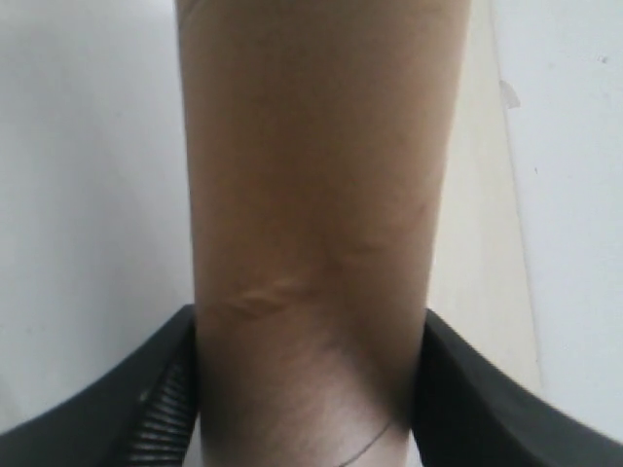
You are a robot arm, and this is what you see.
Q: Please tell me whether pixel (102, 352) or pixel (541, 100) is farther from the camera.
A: Measured from the camera, the farther of pixel (102, 352) and pixel (541, 100) is pixel (541, 100).
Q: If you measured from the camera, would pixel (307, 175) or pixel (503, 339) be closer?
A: Measured from the camera, the closer of pixel (307, 175) and pixel (503, 339) is pixel (307, 175).
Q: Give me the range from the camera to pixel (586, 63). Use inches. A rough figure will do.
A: Pixel (586, 63) is at a depth of 13 inches.
